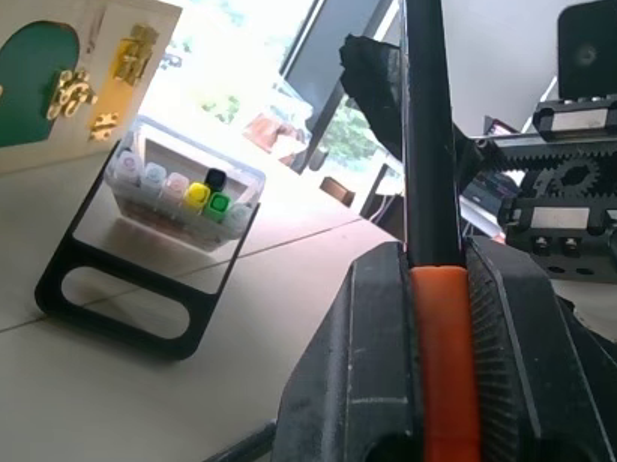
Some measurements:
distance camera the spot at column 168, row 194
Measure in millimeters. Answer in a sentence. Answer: Along the camera's viewing axis, the spot at column 168, row 194 is 281 millimeters out.
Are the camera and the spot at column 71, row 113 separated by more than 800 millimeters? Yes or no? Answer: No
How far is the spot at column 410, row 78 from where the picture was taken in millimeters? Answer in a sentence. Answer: Along the camera's viewing axis, the spot at column 410, row 78 is 107 millimeters out.
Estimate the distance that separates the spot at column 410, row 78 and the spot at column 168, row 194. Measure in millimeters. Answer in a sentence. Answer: From the spot at column 410, row 78 to the spot at column 168, row 194 it is 192 millimeters.
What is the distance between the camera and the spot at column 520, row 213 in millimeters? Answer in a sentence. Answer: The distance from the camera to the spot at column 520, row 213 is 188 millimeters.
